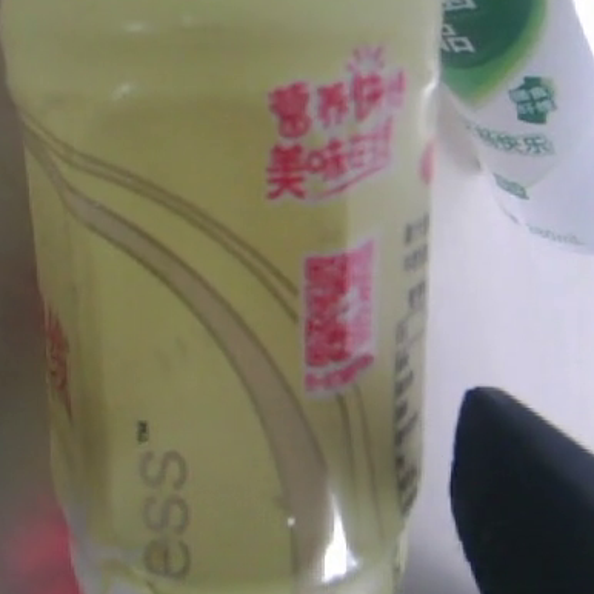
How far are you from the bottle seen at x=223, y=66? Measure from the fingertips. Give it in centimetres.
about 6.2 centimetres
